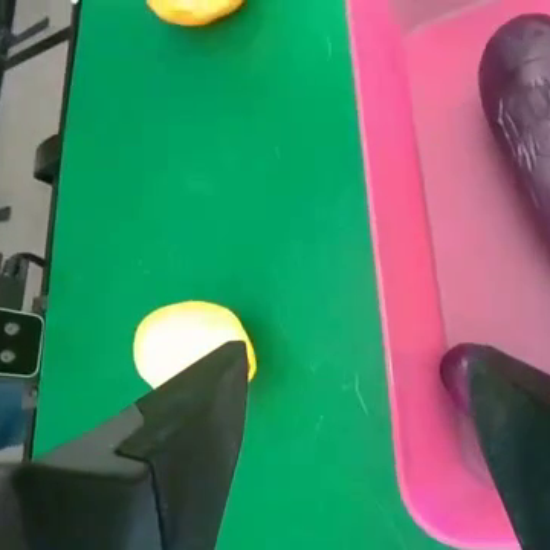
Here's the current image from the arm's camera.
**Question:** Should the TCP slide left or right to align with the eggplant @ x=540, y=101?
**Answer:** right

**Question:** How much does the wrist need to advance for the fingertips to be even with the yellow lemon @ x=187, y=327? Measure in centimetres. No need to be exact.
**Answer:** 11 centimetres

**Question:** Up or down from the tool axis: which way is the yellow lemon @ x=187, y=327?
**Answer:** down

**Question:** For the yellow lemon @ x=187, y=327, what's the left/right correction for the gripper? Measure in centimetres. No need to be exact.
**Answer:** 7 centimetres left

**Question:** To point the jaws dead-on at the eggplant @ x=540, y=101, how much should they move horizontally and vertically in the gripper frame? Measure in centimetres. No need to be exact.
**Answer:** 8 centimetres right, 5 centimetres up

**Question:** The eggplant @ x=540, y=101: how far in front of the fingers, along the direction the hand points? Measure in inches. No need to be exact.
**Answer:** 4 inches

